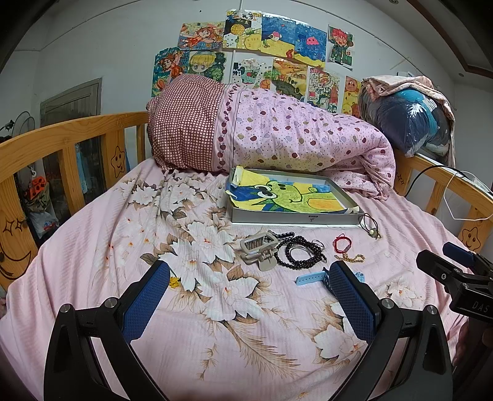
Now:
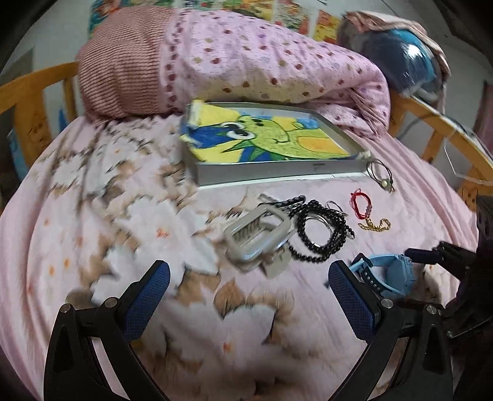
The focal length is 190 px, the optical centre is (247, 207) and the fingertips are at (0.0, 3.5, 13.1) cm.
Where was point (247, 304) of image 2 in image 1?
[244, 277]
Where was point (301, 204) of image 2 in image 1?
[291, 237]
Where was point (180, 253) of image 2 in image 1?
[214, 251]
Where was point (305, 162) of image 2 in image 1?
[303, 214]
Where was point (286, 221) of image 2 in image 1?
[274, 240]
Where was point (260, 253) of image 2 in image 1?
[256, 254]
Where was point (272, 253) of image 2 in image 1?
[263, 255]
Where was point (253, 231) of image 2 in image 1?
[257, 246]
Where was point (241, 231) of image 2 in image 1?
[250, 244]
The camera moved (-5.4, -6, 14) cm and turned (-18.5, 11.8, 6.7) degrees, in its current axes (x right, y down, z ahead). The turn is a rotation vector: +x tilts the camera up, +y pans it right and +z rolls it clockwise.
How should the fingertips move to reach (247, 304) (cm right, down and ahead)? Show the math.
Same point in image 1: (244, 277)
Lens distortion: small
Without the rotation = (244, 277) rotated by (18.5, -11.8, -6.7) degrees = (210, 216)
Shift in y = 216 - 304 = -88 px
Pixels from centre = 216 - 207 = 9 px
Depth = (focal length × move down - pixels from centre × move ahead) / shift = (190 × (-6) - 9 × 14) / (-88) = (-1140 - 126) / (-88) = -1266 / (-88) = 14.4 cm
Right of the camera ≈ 0.0 cm
Down from the camera ≈ 8.0 cm
Offset = (right, down, depth) - fingertips = (0.0, 8.0, 14.4) - (0.0, 3.5, 13.1) = (0.0, 4.5, 1.3) cm
Would closing now pinch that exact spot? no
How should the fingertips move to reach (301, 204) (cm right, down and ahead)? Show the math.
Same point in image 1: (291, 237)
Lens distortion: small
Without the rotation = (291, 237) rotated by (18.5, -11.8, -6.7) degrees = (251, 172)
Shift in x = 251 - 301 = -50 px
Pixels from centre = 251 - 247 = 4 px
Depth = (focal length × move right - pixels from centre × move ahead) / shift = (190 × (-5.4) - 4 × 14) / (-50) = (-1026 - 56) / (-50) = -1082 / (-50) = 21.6 cm
Right of the camera ≈ 6.3 cm
Down from the camera ≈ -0.4 cm
Offset = (right, down, depth) - fingertips = (6.3, -0.4, 21.6) - (0.0, 3.5, 13.1) = (6.3, -3.9, 8.5) cm
Would closing now pinch that exact spot? no
